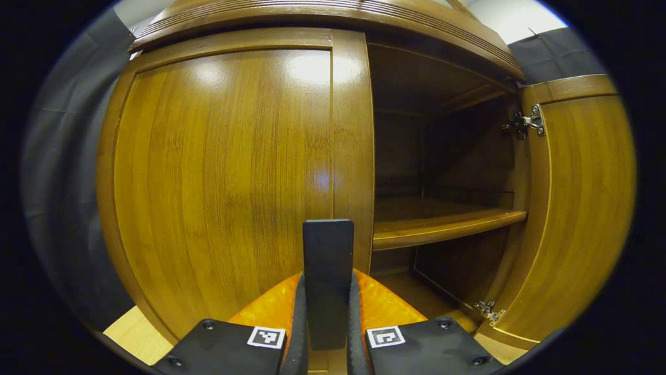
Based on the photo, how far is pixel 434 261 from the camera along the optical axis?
454mm

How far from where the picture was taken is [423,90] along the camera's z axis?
0.29 m

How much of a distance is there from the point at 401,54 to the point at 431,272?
537 mm

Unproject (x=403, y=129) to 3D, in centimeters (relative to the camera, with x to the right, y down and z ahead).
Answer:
(18.1, -16.6, 48.3)

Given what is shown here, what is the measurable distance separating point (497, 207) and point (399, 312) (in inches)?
12.16

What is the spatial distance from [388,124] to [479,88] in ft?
0.87

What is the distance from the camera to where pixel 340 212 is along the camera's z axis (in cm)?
15.8

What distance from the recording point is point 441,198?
0.43 meters

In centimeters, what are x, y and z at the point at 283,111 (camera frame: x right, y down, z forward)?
(-3.7, -6.6, 14.3)

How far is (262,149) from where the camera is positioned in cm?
14.4

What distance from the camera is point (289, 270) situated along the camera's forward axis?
158mm

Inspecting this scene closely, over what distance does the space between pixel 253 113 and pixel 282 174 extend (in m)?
0.06

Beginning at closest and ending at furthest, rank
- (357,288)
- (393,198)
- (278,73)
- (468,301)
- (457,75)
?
(357,288) < (278,73) < (457,75) < (468,301) < (393,198)

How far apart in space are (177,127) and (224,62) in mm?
74

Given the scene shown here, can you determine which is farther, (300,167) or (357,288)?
(300,167)

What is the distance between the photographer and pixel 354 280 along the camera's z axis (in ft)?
0.39

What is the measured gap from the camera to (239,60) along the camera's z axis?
128 mm

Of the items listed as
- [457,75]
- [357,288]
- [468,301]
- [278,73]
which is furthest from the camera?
[468,301]

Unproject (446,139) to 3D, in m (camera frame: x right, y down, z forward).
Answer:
(0.262, -0.122, 0.408)

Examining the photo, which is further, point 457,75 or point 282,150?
point 457,75

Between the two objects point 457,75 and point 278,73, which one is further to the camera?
point 457,75

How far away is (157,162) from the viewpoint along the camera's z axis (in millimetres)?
127

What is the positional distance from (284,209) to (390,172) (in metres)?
0.39
